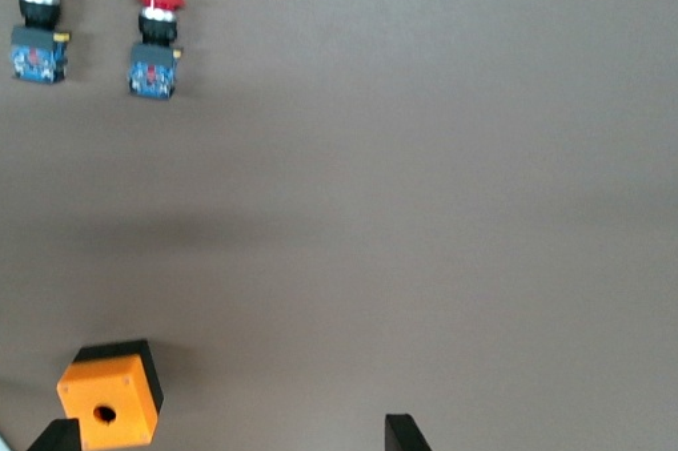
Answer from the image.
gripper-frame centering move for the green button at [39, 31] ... 16.5 cm left / 19.2 cm up
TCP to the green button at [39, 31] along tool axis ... 26.0 cm
